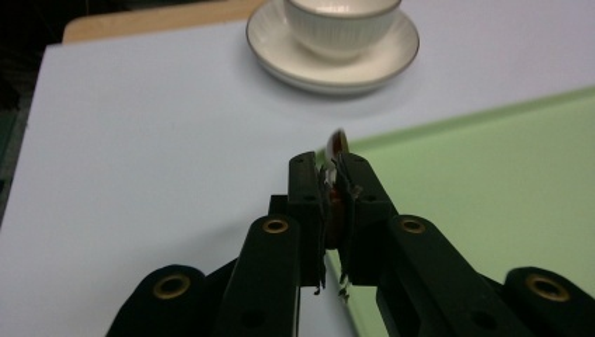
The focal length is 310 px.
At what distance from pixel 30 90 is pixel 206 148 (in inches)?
52.45

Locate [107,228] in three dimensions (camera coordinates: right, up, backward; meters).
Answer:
(-0.139, -0.043, -0.221)

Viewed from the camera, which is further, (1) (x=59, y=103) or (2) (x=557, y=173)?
(1) (x=59, y=103)

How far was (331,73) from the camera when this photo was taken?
316 mm

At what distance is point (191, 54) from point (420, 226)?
1.107ft

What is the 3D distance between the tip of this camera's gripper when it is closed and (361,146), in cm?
15.6

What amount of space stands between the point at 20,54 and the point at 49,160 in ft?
3.71

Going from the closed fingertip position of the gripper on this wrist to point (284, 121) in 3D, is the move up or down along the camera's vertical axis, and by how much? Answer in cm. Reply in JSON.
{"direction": "up", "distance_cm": 4.6}

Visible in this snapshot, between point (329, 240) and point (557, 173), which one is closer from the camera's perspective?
point (329, 240)

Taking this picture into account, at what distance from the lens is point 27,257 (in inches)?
8.16

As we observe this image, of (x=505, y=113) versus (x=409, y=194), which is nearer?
(x=409, y=194)

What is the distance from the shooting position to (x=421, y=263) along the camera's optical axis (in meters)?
0.06

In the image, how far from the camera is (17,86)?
1.16 meters

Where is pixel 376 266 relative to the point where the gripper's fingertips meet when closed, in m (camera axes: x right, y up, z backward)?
(0.012, -0.025, 0.028)

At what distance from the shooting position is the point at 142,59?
13.09 inches

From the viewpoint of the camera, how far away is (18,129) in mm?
1073

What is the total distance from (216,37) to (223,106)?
0.12 meters

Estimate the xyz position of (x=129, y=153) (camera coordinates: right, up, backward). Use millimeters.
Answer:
(-144, 13, -260)

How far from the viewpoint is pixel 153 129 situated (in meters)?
0.28

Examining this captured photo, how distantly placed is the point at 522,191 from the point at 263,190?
21.1 centimetres

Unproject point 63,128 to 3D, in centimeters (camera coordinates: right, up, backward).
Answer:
(-21.2, 3.7, -27.4)

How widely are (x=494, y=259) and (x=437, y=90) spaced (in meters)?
0.18

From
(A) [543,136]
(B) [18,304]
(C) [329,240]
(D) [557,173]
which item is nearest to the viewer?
(C) [329,240]

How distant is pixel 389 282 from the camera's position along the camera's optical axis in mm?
74

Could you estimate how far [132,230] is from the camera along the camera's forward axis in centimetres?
22.0

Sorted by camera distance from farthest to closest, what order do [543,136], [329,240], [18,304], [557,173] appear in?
[543,136] > [557,173] > [18,304] > [329,240]

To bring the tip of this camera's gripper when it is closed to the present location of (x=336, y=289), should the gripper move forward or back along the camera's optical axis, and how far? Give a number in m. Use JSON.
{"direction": "forward", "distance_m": 0.089}
